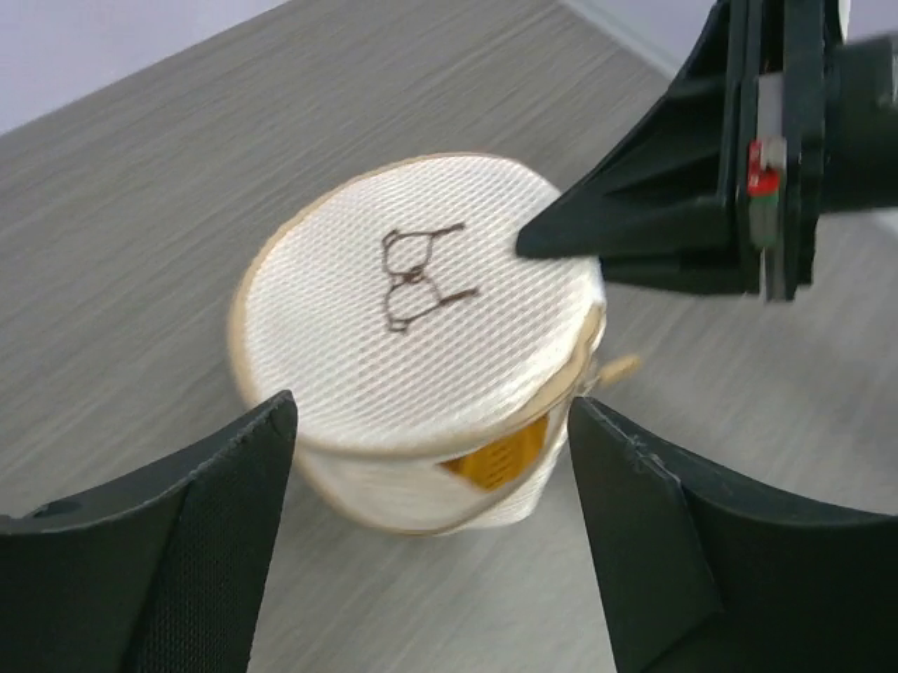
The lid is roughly 0.114 m across.
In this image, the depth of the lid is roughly 0.209 m.
